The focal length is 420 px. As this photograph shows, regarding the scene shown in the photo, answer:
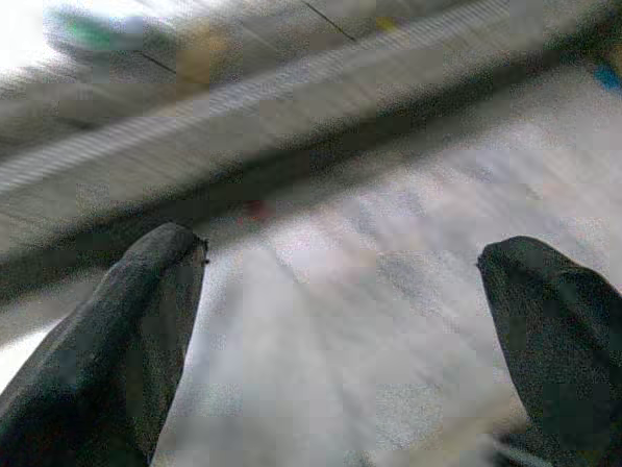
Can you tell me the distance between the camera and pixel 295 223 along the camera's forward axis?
78.7 cm

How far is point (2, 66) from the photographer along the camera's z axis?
1.037 feet

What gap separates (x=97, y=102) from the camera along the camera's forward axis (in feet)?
1.139

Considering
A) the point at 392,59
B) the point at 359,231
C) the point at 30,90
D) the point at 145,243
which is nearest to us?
the point at 145,243

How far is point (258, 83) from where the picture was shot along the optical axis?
0.412 metres

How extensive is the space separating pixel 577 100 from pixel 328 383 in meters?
0.820

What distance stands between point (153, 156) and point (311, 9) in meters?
0.212

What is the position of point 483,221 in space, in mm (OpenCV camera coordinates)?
(341, -22, 840)

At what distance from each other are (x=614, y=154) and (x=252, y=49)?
90.1cm

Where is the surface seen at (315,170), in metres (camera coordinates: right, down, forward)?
(0.007, -0.115, 0.784)

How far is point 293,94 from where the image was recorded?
0.449 m

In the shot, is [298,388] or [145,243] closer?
[145,243]

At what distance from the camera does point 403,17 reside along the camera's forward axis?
43.5 centimetres

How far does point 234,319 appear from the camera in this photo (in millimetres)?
722

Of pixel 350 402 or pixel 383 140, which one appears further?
pixel 383 140

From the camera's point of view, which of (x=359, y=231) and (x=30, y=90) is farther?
(x=359, y=231)

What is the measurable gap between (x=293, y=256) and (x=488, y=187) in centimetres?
42.3

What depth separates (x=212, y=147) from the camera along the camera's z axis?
0.478m

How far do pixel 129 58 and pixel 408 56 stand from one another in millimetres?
308

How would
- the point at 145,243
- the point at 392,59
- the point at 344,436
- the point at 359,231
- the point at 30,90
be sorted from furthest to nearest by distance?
the point at 359,231 → the point at 344,436 → the point at 392,59 → the point at 30,90 → the point at 145,243

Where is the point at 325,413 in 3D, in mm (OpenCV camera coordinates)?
(23, 293, 692)

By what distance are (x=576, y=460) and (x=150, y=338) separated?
7.3 cm

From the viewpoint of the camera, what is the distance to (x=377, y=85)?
1.713 feet
